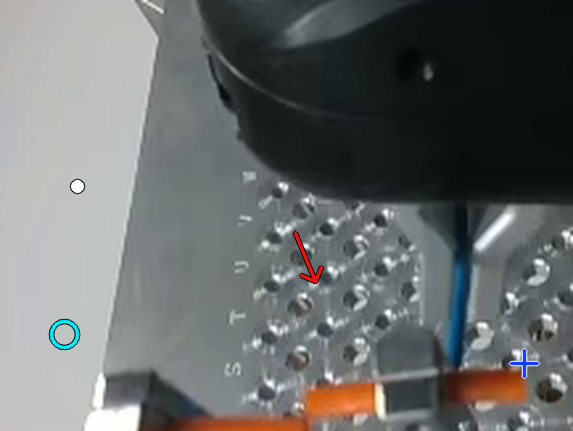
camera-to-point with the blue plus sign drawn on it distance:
24 cm.
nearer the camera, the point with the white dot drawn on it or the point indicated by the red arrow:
The point indicated by the red arrow.
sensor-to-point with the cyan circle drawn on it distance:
32 cm.
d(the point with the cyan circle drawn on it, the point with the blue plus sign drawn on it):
17 cm.
